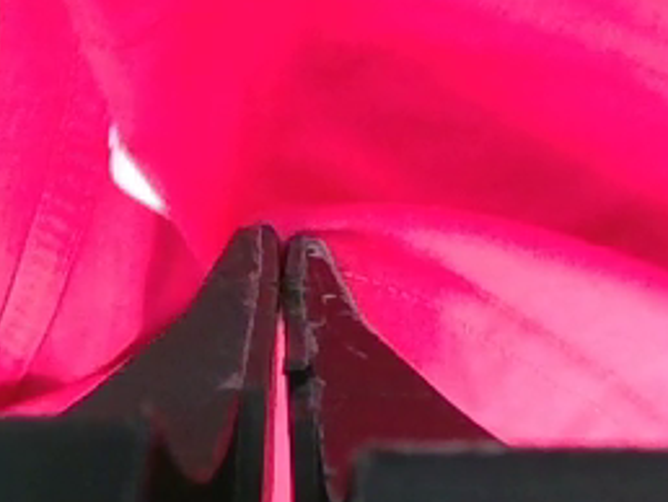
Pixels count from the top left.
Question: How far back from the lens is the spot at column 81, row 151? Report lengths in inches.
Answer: 8.3

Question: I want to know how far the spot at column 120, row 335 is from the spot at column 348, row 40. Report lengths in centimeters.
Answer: 8.6

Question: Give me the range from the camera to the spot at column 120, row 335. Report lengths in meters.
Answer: 0.233

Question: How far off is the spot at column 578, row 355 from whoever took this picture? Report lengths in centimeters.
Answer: 23.3

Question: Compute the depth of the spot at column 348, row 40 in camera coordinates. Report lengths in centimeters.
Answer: 20.6

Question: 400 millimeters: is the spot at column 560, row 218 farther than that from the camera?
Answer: no

